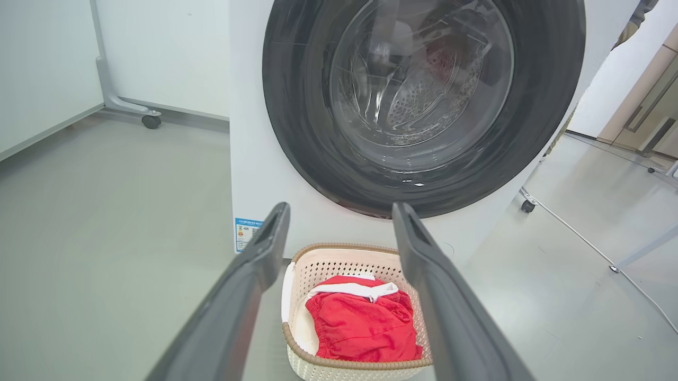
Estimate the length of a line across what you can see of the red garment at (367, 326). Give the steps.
True size ≈ 19.4 cm
Edges: (315, 328), (412, 325)
Size in pixels = √((412 - 315)² + (328 - 325)²) = 97 px
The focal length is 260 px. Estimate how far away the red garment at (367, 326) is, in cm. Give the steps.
Depth = focal length · true size / size in pixels = 260 · 19.4 / 97 = 52.0 cm
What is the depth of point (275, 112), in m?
0.424
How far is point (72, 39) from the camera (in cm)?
89.0
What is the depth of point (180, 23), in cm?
99.8
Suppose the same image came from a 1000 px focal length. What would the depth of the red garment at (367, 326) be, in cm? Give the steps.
Depth = focal length · true size / size in pixels = 1000 · 19.4 / 97 = 200.0 cm
